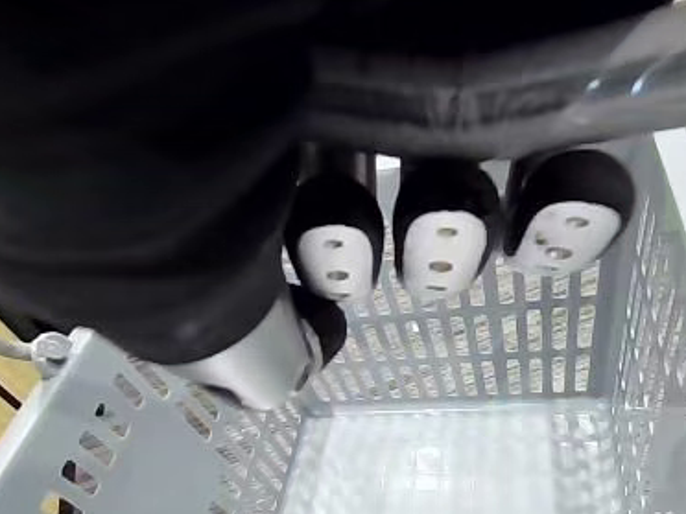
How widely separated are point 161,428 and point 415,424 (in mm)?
181

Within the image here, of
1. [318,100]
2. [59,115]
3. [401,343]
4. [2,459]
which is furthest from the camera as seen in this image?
[401,343]

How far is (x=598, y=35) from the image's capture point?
0.066 m

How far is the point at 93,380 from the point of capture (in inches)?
9.42

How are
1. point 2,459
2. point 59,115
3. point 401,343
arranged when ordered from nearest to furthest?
point 59,115
point 2,459
point 401,343

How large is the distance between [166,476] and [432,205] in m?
0.238

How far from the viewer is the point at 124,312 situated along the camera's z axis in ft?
0.226

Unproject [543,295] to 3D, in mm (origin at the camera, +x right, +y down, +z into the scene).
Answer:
(112, 22, 315)

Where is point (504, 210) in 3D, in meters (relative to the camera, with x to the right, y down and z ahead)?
(0.027, -0.008, 0.095)

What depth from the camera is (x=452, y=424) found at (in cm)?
37.3

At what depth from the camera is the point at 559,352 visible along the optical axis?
34.0cm

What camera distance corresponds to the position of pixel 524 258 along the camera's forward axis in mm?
101

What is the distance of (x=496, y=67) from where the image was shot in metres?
0.069

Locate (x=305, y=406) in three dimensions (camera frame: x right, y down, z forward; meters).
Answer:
(-0.027, 0.109, 0.396)

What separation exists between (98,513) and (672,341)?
237mm

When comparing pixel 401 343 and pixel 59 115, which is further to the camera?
pixel 401 343

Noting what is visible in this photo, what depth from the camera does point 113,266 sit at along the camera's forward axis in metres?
0.063

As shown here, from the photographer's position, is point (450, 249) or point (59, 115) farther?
point (450, 249)

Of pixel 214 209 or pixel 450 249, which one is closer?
pixel 214 209

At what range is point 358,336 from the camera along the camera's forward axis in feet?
1.144

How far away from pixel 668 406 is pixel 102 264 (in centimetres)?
21.8

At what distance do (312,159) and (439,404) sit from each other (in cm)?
31.6

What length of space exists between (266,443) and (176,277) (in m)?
0.311
